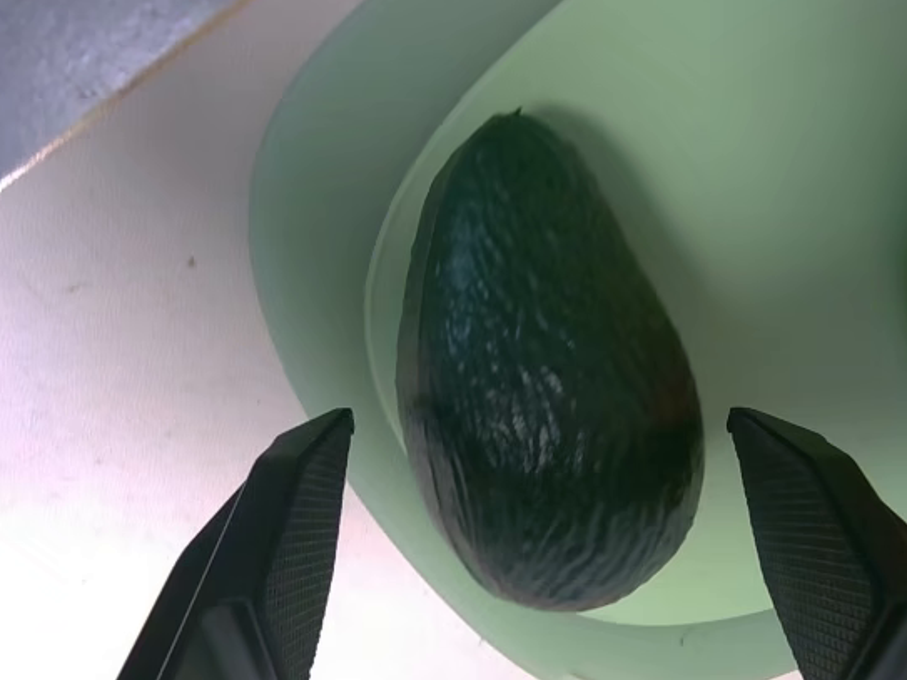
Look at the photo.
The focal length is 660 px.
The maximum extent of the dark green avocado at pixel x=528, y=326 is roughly 8.8 cm.
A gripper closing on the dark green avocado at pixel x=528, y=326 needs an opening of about 5.8 cm.
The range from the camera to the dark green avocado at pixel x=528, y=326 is 11.4 cm.
